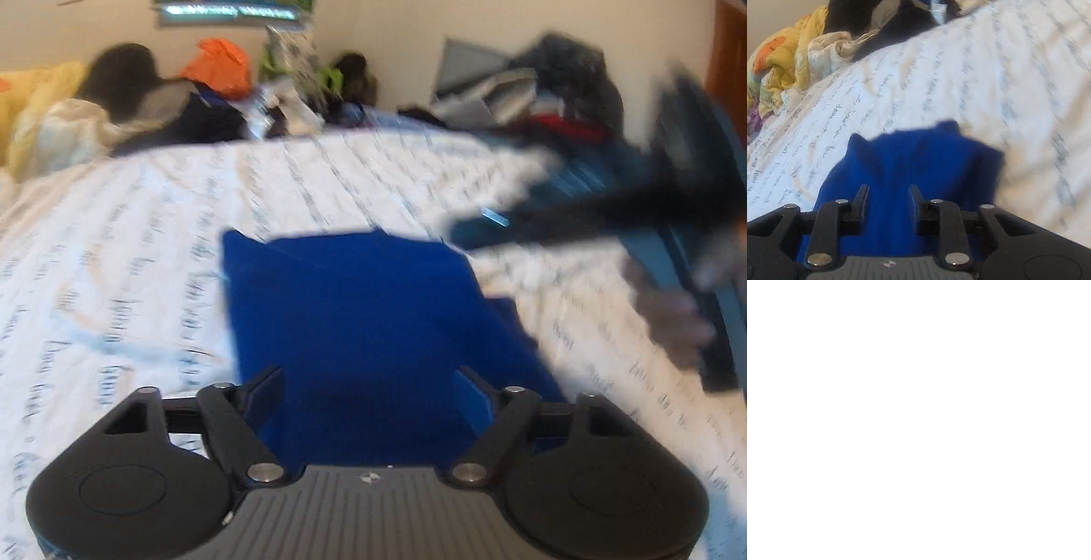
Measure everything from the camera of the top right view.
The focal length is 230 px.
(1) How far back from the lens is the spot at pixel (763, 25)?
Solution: Around 1.704 meters.
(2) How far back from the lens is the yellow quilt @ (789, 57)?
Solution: Around 0.861 meters.
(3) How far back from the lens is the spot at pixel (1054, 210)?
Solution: Around 0.186 meters.
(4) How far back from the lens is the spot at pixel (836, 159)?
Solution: Around 0.408 meters.
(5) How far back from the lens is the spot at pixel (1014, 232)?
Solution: Around 0.076 meters.
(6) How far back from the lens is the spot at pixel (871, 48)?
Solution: Around 0.749 meters.
